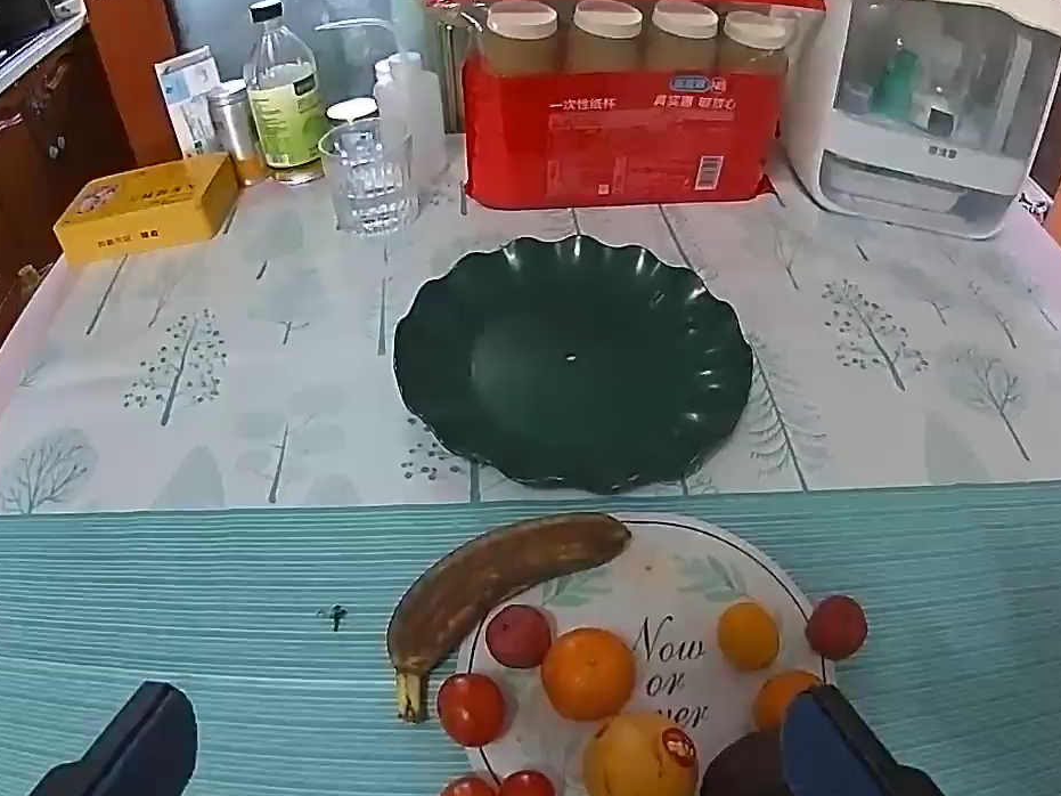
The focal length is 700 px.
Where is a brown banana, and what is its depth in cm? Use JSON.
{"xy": [442, 607], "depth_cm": 34.7}
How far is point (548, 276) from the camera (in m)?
0.519
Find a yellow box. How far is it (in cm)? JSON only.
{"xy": [164, 205], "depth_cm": 58.4}
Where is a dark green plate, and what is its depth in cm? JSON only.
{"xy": [588, 365], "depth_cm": 47.2}
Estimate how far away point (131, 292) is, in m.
0.578
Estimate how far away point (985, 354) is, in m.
0.474
